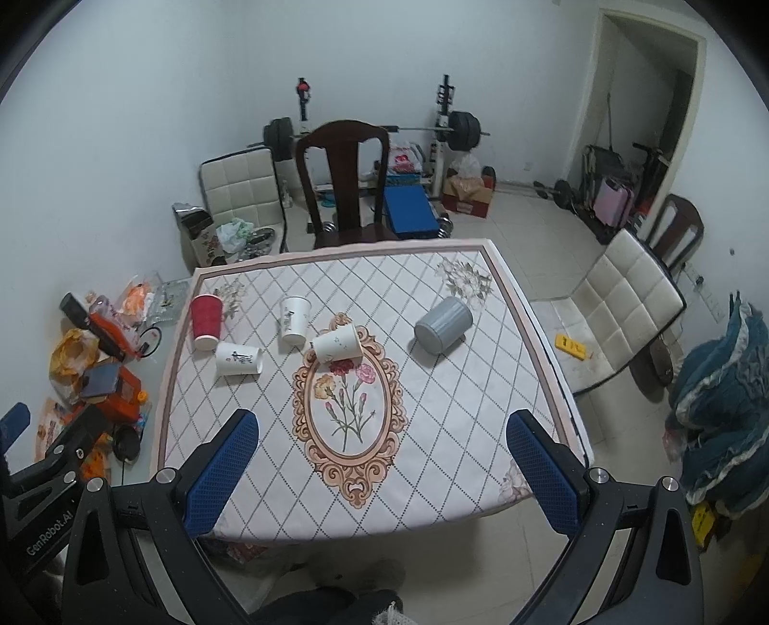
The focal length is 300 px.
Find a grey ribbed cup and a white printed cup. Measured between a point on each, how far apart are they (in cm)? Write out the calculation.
Grey ribbed cup: pixel (443, 324), depth ≈ 57.1 cm
White printed cup: pixel (293, 319), depth ≈ 60.0 cm
Difference in the image plane ≈ 30.6 cm
Depth difference = 60.0 − 57.1 = 2.9 cm
Total distance = √(difference in the image plane² + depth difference²) = √(30.6² + 2.9²) = 30.7 cm
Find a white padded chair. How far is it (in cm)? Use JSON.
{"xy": [619, 307], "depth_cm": 86.0}
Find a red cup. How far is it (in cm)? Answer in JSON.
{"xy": [207, 321], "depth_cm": 59.3}
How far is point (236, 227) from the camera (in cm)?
125.8
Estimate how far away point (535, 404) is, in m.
0.544
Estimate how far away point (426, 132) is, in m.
2.058
